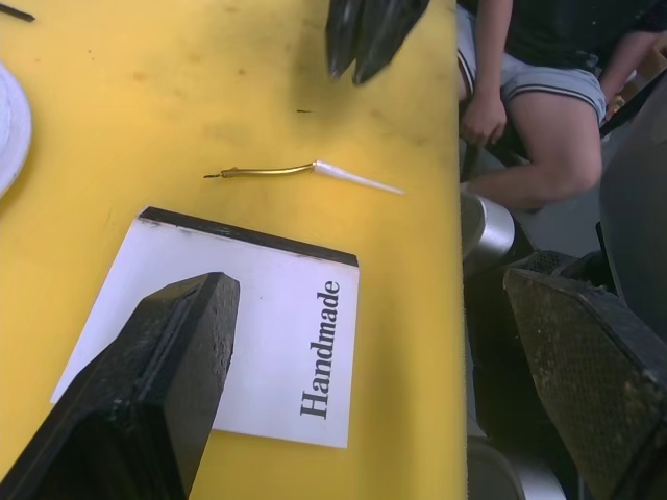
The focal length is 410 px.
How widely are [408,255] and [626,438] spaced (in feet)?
0.40

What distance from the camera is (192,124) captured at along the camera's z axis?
7.35 inches

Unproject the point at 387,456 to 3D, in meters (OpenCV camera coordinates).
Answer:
(0.018, 0.071, 0.136)

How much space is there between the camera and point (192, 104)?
19.3 cm

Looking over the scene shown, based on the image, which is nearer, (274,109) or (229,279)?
(229,279)

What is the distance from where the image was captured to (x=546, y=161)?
2.920 ft

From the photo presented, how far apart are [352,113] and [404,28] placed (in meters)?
0.07

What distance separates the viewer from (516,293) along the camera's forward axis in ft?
0.32

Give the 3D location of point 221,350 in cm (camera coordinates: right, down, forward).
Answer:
(-2.3, 2.2, 8.7)

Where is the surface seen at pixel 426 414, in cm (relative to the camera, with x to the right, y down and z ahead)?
(3.4, 6.1, 14.7)

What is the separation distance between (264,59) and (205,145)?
7.2 cm

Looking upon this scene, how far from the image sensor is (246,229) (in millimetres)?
159

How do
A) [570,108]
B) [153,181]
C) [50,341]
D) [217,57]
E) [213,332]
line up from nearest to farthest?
[213,332]
[50,341]
[153,181]
[217,57]
[570,108]

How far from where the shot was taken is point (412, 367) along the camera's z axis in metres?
0.15

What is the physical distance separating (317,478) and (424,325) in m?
0.07

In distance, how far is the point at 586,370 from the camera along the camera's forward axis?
0.232 ft

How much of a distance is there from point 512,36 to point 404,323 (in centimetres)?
96.3

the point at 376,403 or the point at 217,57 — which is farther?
the point at 217,57

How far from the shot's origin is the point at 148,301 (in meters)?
0.07

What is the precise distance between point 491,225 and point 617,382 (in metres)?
0.34

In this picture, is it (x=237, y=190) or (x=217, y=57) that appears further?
(x=217, y=57)

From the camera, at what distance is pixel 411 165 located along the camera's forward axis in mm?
209

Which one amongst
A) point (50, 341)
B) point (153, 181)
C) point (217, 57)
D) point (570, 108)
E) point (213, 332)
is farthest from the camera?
point (570, 108)
